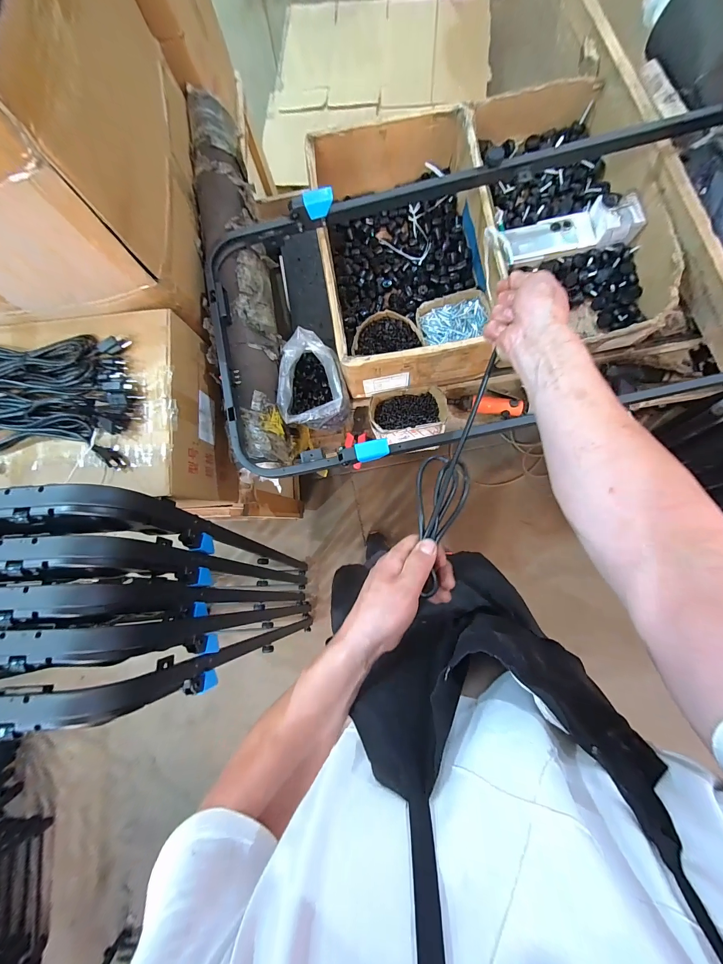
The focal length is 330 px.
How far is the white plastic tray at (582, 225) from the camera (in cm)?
73.4
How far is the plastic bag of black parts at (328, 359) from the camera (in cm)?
75.8
